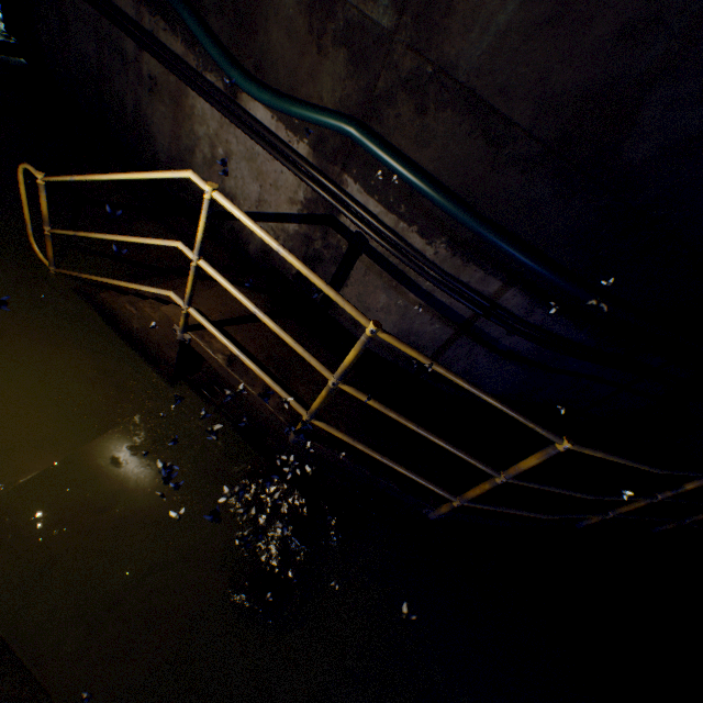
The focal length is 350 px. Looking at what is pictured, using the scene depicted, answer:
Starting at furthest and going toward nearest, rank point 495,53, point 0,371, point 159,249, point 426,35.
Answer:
point 159,249, point 0,371, point 426,35, point 495,53

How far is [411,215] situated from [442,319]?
979mm

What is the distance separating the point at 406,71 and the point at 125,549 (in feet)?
13.0

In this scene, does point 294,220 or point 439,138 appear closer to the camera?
point 439,138

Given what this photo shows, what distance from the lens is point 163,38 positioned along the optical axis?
337 centimetres

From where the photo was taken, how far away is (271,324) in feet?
7.46

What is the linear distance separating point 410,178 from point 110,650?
3779mm

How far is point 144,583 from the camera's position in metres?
2.51

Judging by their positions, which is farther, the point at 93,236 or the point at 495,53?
the point at 93,236

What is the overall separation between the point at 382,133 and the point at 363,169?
0.31 metres

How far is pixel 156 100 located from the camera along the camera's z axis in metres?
3.75

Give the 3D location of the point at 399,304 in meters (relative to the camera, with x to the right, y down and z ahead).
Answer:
(0.45, -0.44, 3.34)

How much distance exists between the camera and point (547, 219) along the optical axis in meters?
2.53

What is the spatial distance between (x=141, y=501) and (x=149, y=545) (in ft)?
1.13

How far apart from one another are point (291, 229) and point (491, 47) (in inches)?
85.0

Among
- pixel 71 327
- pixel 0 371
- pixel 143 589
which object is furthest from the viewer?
pixel 71 327

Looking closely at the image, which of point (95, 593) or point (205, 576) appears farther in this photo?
point (205, 576)

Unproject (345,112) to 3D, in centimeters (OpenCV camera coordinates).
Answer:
(-5, -190, 280)

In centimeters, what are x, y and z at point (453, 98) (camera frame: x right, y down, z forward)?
(68, -169, 235)

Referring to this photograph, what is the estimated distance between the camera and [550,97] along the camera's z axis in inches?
80.7

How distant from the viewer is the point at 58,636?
85.7 inches

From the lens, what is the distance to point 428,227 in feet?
9.44

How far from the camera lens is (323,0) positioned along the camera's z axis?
2.48 meters
